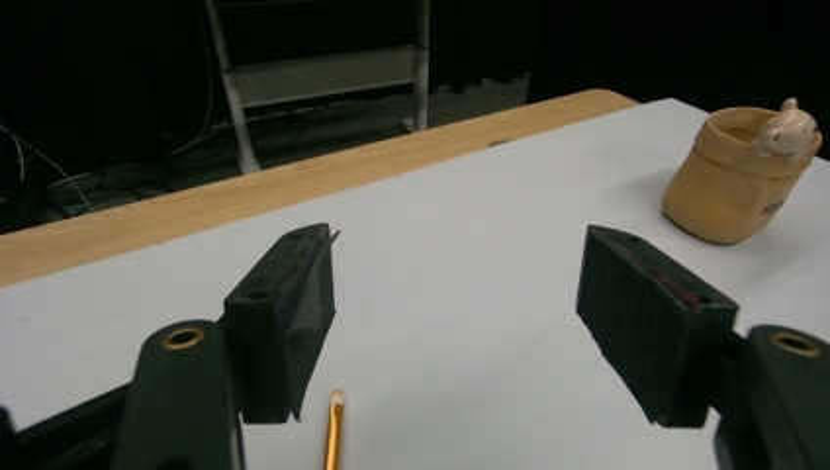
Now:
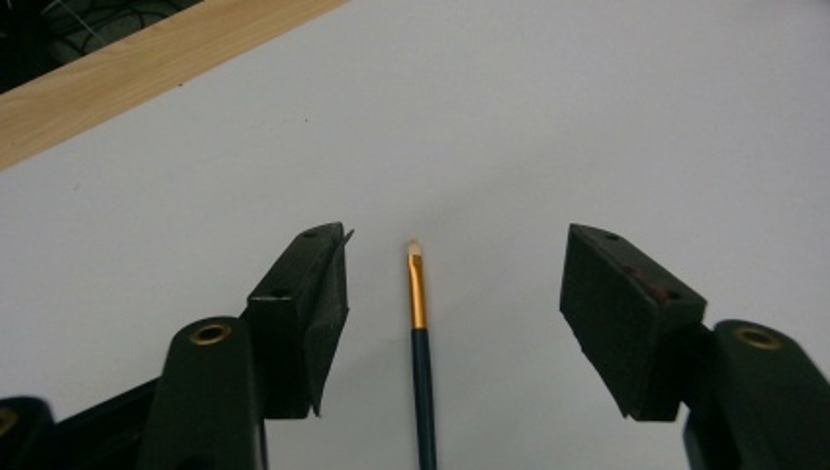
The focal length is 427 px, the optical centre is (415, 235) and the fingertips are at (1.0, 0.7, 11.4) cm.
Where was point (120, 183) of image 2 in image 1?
[71, 319]
